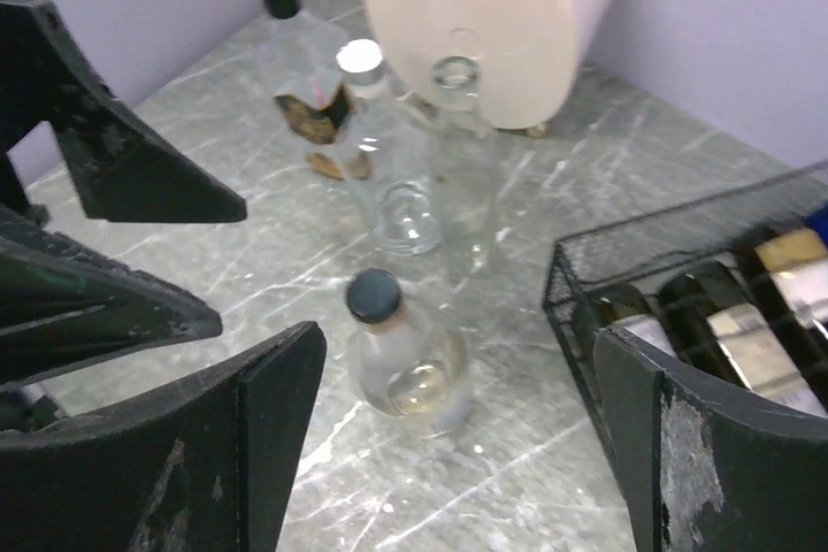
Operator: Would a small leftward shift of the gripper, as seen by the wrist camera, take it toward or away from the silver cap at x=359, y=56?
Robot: toward
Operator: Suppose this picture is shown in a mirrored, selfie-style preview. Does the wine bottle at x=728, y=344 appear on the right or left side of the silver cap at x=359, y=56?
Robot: left
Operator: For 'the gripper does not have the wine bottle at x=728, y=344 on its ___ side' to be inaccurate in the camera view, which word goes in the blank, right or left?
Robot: right
